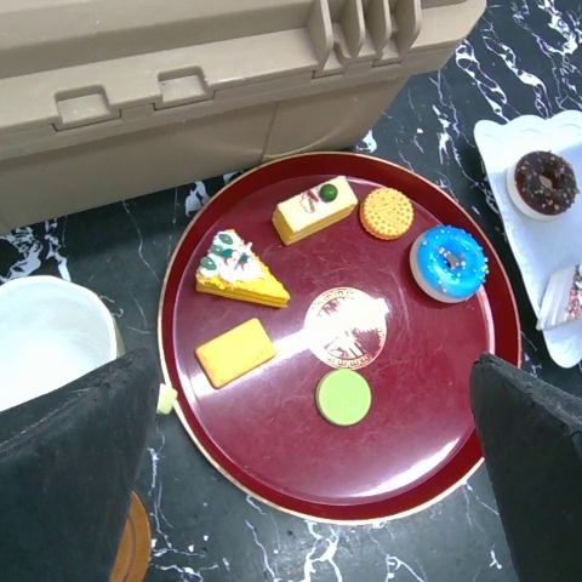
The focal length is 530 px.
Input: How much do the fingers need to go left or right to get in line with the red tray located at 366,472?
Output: right by 3.9 cm
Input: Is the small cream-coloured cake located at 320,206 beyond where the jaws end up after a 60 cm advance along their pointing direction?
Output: no
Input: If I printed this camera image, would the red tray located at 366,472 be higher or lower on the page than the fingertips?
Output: lower
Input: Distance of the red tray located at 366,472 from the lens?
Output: 41.6 cm
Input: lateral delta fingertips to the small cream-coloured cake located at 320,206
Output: right by 0.3 cm
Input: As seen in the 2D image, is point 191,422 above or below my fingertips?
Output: below
